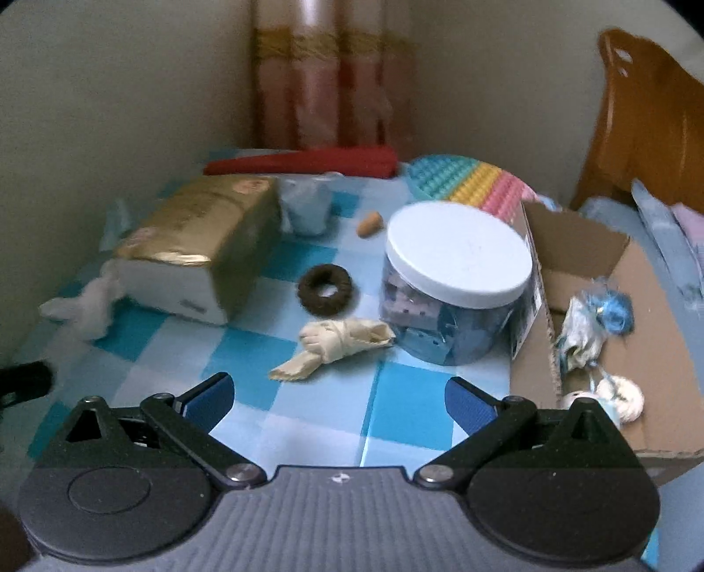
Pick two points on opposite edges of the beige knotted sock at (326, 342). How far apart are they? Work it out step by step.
True span ≈ 2.8 cm
Opposite edges: (318, 321), (334, 362)
Span in the image = sqrt((334 - 318)^2 + (362 - 321)^2) = 44 px
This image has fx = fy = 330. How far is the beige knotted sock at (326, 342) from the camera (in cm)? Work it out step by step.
Depth = focal length * true span / span in the image = 330 * 2.8 / 44 = 21.0 cm
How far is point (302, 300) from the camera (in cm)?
24.6
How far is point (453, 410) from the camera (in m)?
0.13
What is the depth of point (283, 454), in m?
0.17
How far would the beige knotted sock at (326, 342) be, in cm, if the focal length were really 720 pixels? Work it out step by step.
Depth = focal length * true span / span in the image = 720 * 2.8 / 44 = 45.8 cm
